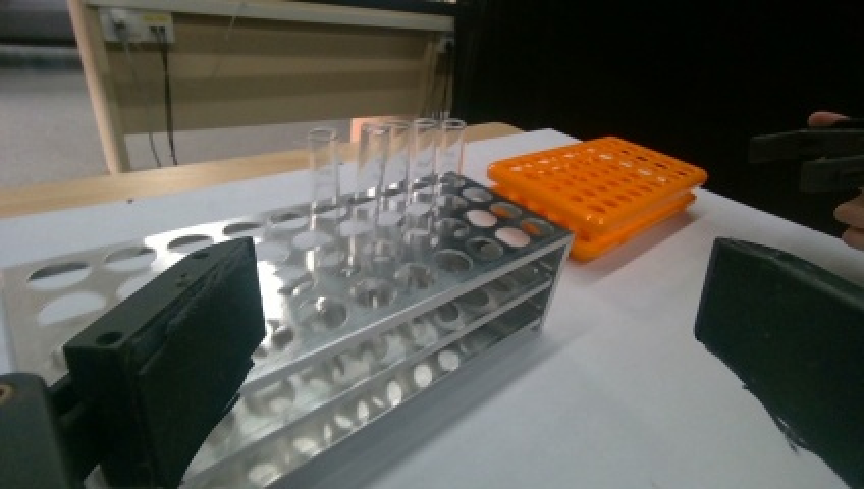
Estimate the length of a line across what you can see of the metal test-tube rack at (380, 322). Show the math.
Actual size ≈ 11.6 cm
Edge pixels: (273, 211), (325, 450)
Size in the image = √((325 - 273)² + (450 - 211)²) = 245 px
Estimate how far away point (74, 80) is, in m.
2.790
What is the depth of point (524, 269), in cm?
25.1
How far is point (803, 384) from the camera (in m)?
0.072
